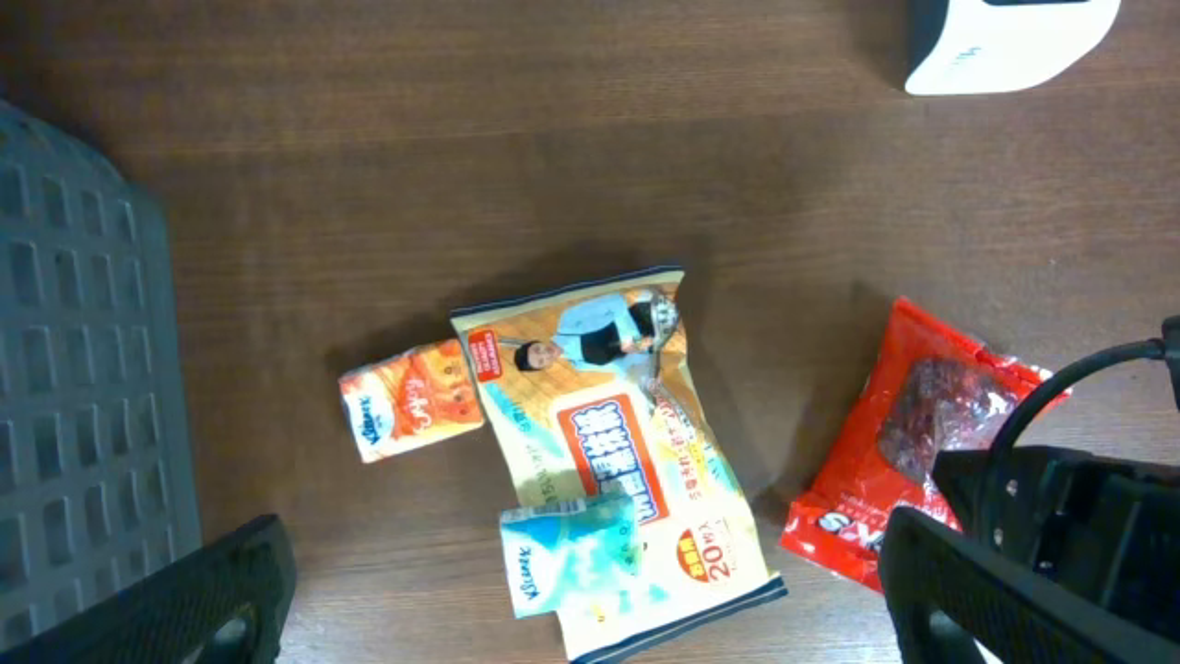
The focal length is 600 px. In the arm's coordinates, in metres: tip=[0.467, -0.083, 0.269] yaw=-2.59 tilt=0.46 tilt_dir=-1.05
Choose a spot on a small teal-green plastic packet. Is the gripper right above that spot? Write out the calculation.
Small teal-green plastic packet: pixel (572, 541)
Spot straight below the gripper: (583, 398)
Error right in the image ≈ -0.006 m
Error up in the image ≈ -0.074 m
Image right, in the arm's axes = (cos(yaw), sin(yaw)) = (cos(-2.59), sin(-2.59)) = (-0.852, -0.524)
Image up, in the arm's axes = (-sin(yaw), cos(yaw)) = (0.524, -0.852)
Move = error right × image right + error up × image up = -0.006 × (-0.852, -0.524) + (-0.074) × (0.524, -0.852) = (-0.034, 0.066) m
Goal = tip + move = (0.467, -0.083) + (-0.034, 0.066) = (0.433, -0.017) m
Length of the move = √((-0.034)² + 0.066²) = 0.074 m
Lined up (within 0.02 m)? 0.074 ≥ 0.02, so no
